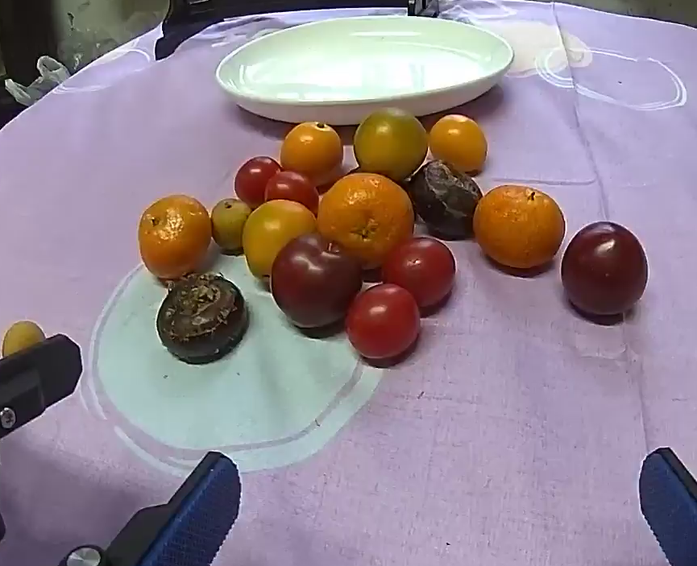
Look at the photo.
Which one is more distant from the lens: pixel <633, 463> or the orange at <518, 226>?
orange at <518, 226>
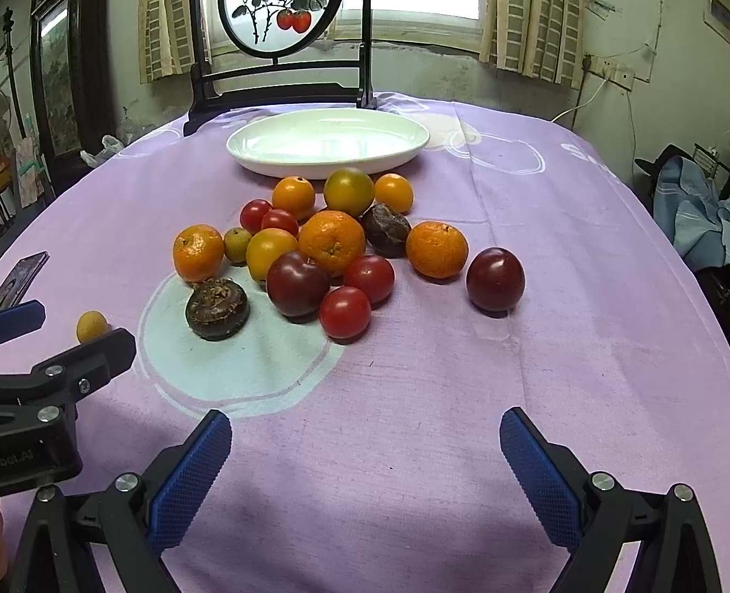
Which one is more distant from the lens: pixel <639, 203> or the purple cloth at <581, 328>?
pixel <639, 203>
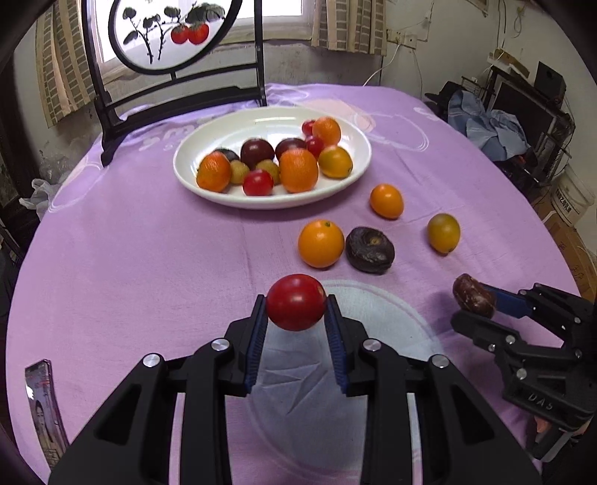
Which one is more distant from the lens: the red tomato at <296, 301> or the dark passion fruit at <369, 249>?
dark passion fruit
